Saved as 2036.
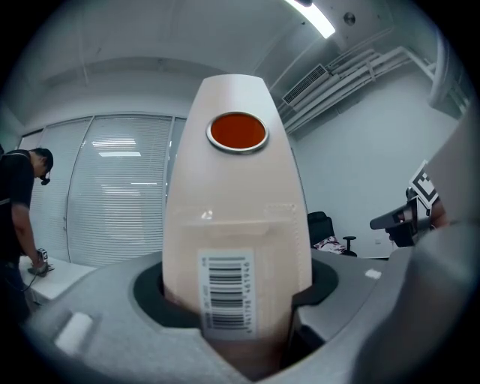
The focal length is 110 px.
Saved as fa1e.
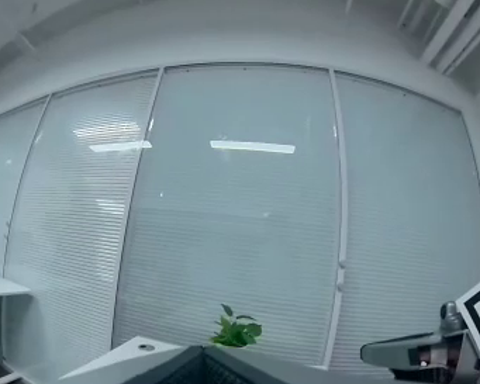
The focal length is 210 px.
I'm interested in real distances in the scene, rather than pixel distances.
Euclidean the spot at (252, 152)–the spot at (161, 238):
64 centimeters.
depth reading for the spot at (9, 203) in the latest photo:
109 centimeters.
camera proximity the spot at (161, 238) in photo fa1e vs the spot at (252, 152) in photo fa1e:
The spot at (161, 238) in photo fa1e.
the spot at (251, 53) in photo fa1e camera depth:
142 centimeters.
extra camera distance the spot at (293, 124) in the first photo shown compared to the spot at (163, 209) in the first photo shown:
114 centimeters.
